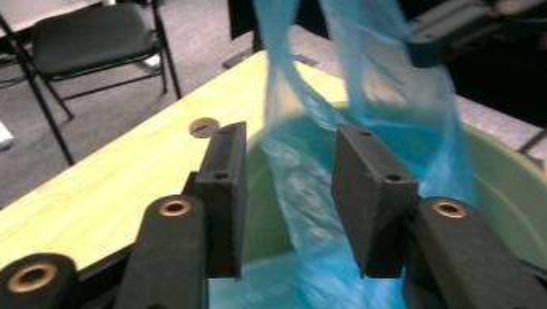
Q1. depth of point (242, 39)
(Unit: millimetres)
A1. Around 1938 mm

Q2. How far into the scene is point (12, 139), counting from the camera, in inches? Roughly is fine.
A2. Around 53 in

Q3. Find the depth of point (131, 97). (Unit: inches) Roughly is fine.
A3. Around 62 in

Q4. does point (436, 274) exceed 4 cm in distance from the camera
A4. Yes

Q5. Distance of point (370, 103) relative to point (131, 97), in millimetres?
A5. Around 1554 mm

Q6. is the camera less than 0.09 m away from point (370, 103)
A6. No

